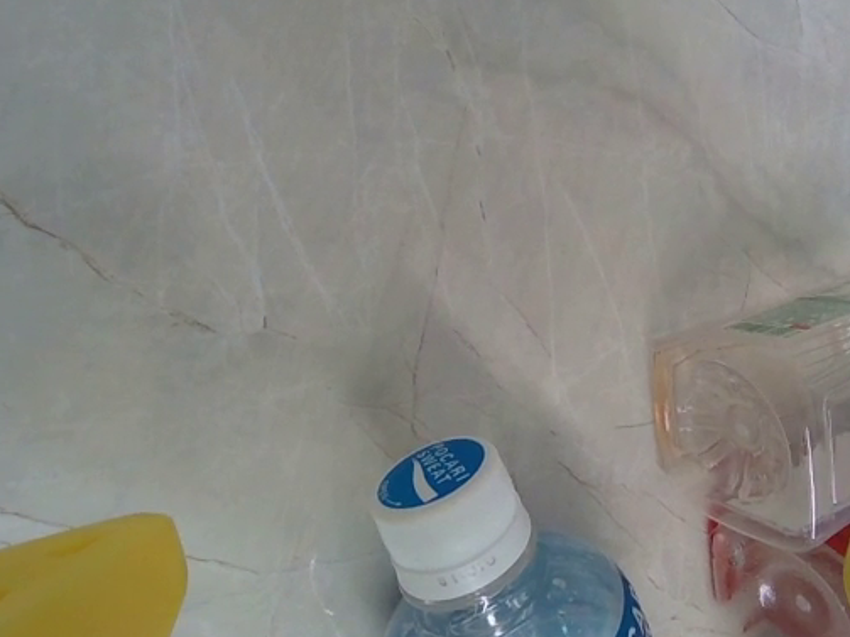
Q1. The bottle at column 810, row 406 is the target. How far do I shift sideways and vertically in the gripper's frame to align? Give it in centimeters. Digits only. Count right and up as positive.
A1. [7.5, -2.5]

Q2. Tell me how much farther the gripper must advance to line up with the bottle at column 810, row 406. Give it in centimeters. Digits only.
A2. 7.0

